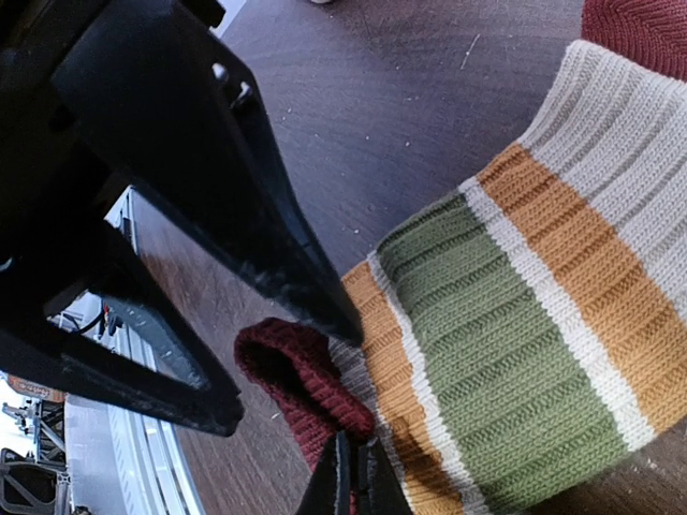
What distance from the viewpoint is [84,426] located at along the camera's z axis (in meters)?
0.401

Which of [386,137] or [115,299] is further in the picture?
[386,137]

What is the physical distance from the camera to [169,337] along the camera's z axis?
9.8cm

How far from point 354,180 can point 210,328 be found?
114mm

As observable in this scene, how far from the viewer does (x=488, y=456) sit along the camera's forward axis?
0.230 ft

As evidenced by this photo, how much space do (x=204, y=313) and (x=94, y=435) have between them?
32.5 cm

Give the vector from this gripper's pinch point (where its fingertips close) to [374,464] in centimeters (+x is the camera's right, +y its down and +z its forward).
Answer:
(0.4, -0.7, -1.8)

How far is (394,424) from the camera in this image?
0.089 meters

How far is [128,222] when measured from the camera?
0.464 metres

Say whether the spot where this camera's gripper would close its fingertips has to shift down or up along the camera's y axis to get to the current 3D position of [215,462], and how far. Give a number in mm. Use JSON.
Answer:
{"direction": "down", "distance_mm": 47}

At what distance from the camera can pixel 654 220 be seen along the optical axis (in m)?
0.062

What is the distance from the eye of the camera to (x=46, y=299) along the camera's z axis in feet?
0.213

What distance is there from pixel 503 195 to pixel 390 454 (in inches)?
2.99

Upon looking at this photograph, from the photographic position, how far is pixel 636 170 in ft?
0.220

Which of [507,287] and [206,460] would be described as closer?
[507,287]

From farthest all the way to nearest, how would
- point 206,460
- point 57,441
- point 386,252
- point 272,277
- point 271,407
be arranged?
point 57,441, point 206,460, point 271,407, point 386,252, point 272,277

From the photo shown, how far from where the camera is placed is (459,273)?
0.304 ft

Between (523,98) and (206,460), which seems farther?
(206,460)

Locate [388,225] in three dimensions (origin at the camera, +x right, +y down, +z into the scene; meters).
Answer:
(0.013, -0.010, 0.123)

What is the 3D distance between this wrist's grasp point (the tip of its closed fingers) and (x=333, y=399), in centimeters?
1.6

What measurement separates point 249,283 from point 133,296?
6.0 centimetres

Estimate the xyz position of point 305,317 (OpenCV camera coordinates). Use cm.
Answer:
(-0.9, 1.3, 7.4)

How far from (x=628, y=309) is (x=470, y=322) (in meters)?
0.039

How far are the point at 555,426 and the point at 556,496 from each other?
0.018m

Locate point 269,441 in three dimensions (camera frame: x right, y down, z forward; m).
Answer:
(-0.031, 0.074, 0.129)

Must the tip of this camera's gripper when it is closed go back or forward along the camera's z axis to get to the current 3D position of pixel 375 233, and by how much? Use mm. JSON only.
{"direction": "forward", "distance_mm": 34}

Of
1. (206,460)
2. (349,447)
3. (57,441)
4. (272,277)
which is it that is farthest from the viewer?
(57,441)
